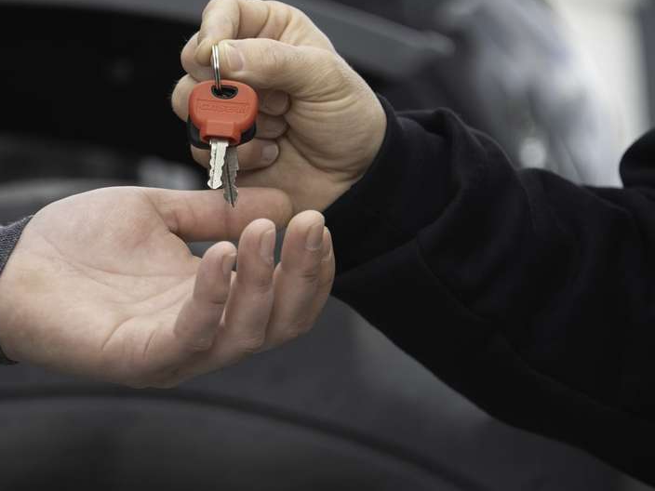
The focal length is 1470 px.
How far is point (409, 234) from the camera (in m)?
0.684
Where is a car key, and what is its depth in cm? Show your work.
Location: (222, 125)
Edge pixels: (217, 46), (232, 205)
Apparent size = √((232 - 217)² + (205 - 46)²) = 160 px
True size ≈ 6.7 cm
Distance from the camera = focal length · true size / apparent size = 1470 · 6.7 / 160 = 61.6 cm
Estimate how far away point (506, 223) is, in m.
0.685
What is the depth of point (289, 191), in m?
0.692
